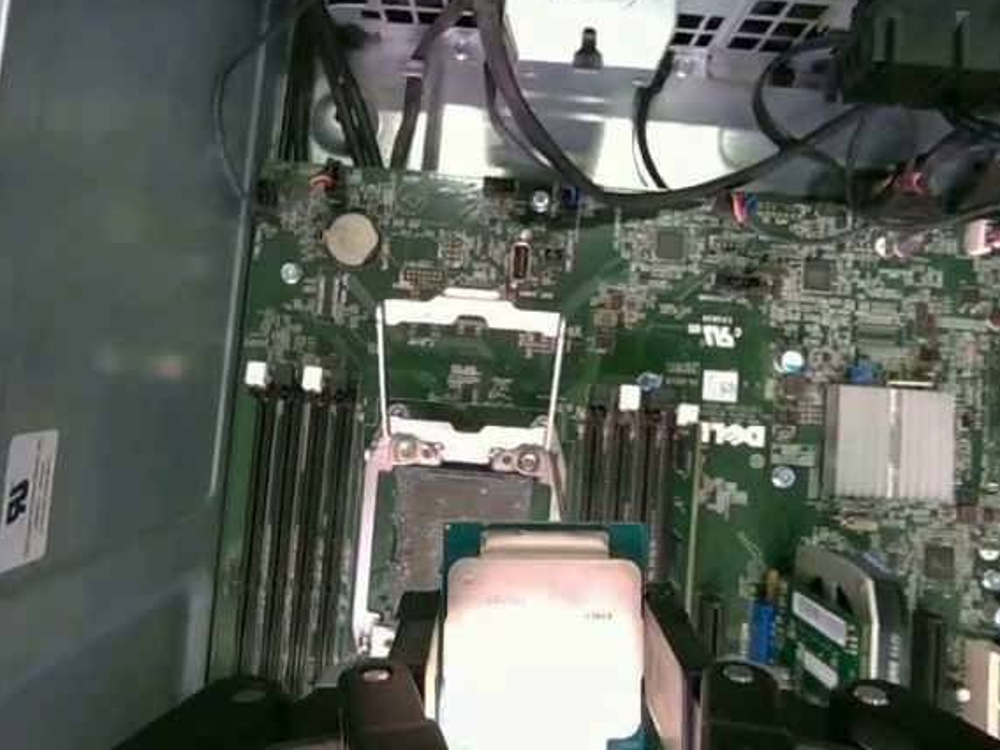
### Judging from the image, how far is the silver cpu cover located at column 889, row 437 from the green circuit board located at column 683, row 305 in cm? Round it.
9 cm

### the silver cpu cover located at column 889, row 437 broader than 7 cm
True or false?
False

